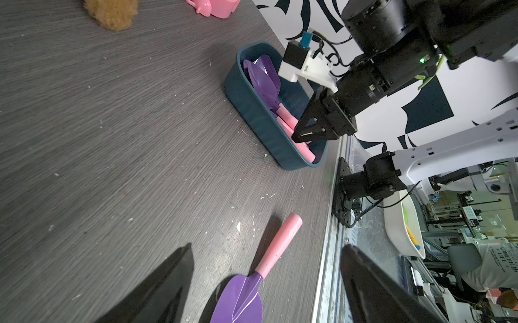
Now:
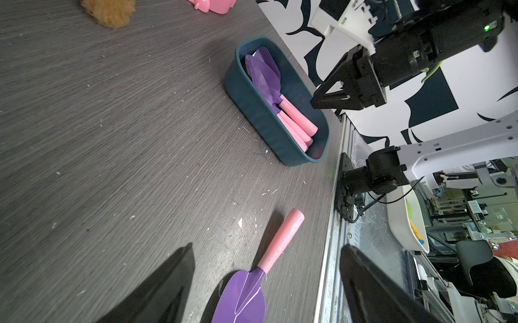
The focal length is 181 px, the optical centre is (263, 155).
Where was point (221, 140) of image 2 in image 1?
[221, 144]
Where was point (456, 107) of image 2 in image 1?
[452, 115]
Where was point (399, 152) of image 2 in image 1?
[394, 157]
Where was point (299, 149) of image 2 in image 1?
[298, 153]
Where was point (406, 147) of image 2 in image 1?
[401, 152]
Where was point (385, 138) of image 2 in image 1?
[382, 143]
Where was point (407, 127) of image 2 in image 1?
[404, 133]
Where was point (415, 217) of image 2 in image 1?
[411, 222]
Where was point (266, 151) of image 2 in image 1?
[265, 155]
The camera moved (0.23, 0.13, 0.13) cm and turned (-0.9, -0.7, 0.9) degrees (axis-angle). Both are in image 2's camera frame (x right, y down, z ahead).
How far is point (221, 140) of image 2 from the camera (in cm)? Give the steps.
In image 1: (221, 144)
Lens distortion: small
With the camera's turn undone = (221, 144) rotated by (0.9, 0.7, -0.9) degrees = (223, 142)
Shift in x = 223 - 221 = 2 px, too small to triangulate
Depth by eye ≈ 28.9 cm
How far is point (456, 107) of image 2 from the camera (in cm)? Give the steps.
In image 1: (452, 115)
Lens distortion: small
With the camera's turn undone = (452, 115) rotated by (0.9, 0.7, -0.9) degrees = (457, 108)
Shift in x = 457 - 456 = 1 px, too small to triangulate
Depth by eye ≈ 55.8 cm
